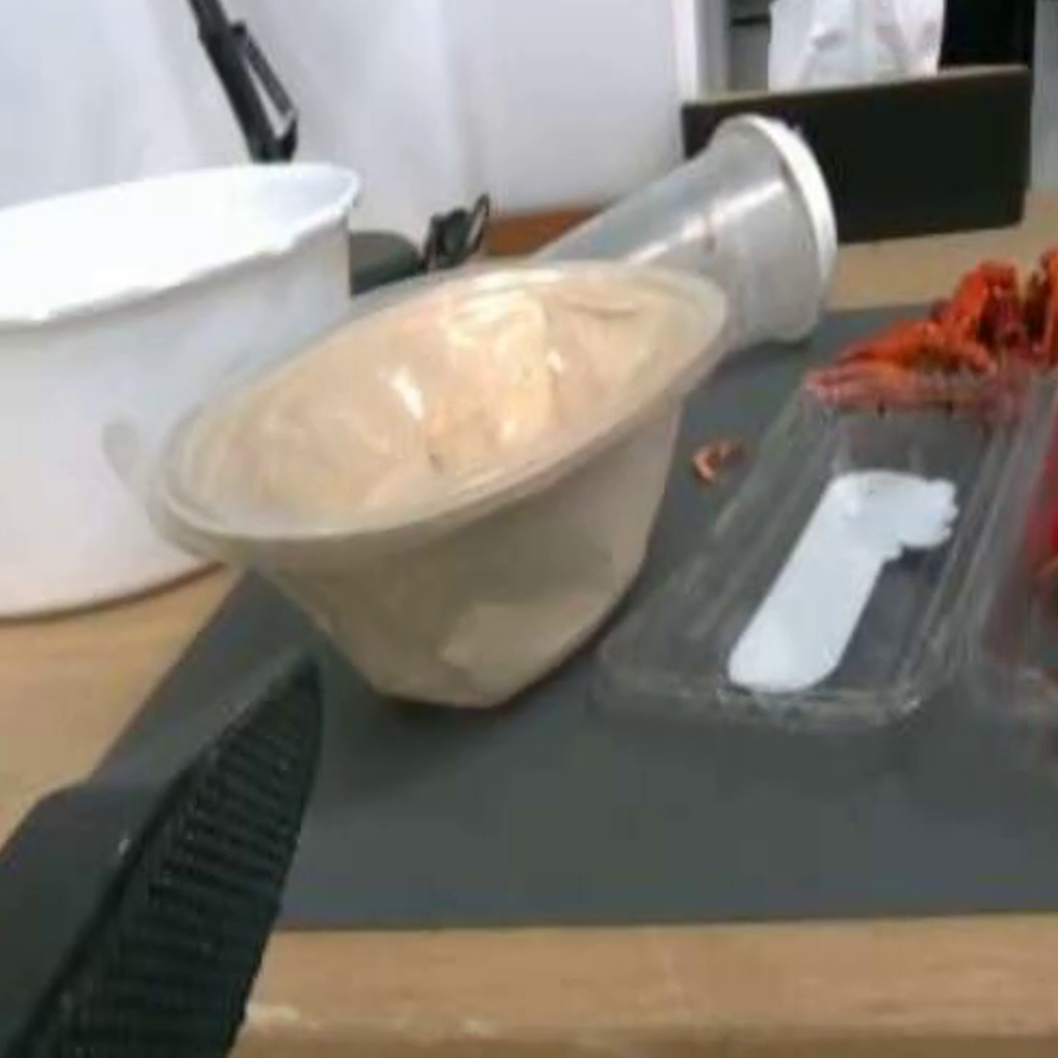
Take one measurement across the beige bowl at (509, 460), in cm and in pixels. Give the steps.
Physical size ≈ 12.9 cm
Endpoints: (332, 332), (641, 555)
Apparent size = √((641 - 332)² + (555 - 332)²) = 381 px
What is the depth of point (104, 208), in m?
0.531
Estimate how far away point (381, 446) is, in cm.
35.7
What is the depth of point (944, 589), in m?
0.312
